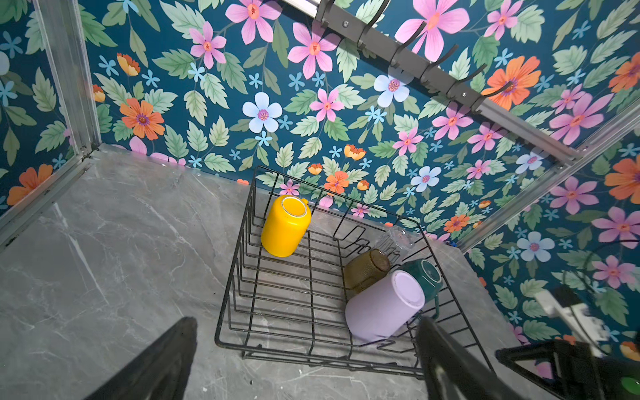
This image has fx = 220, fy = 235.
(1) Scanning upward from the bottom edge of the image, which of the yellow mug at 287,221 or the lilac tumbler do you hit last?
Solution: the yellow mug
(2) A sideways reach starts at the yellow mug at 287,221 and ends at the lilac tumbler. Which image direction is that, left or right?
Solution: right
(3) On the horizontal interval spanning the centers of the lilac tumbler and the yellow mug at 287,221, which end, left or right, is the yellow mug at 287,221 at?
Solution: left
